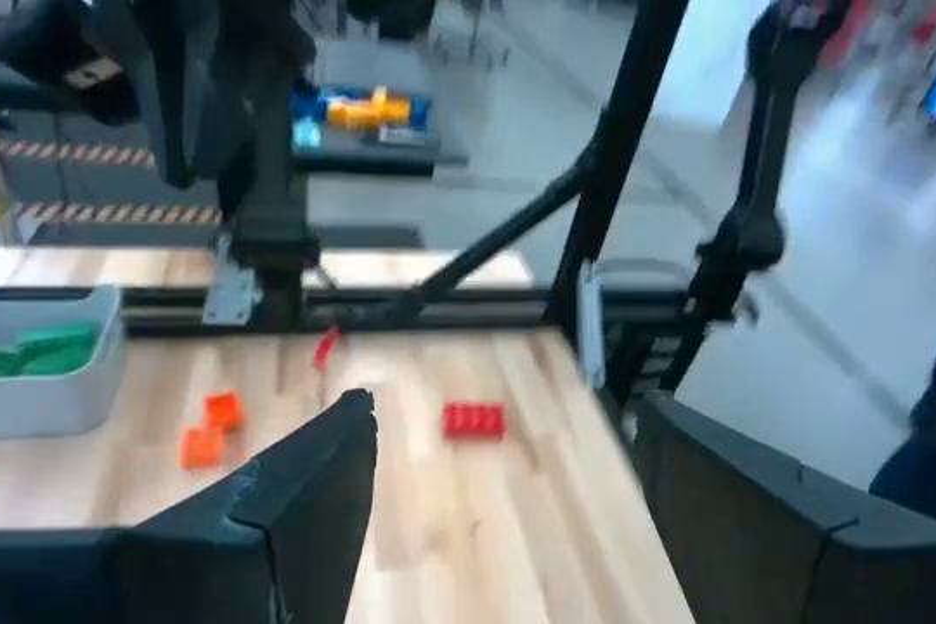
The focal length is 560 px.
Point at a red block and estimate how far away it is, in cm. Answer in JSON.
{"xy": [474, 418], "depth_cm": 59.1}
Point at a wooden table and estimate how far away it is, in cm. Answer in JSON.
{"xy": [470, 510], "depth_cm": 52.6}
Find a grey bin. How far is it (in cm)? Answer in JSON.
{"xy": [4, 361], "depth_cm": 55.5}
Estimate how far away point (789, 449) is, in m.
1.82
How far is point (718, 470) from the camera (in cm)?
7.6
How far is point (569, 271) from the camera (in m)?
0.71
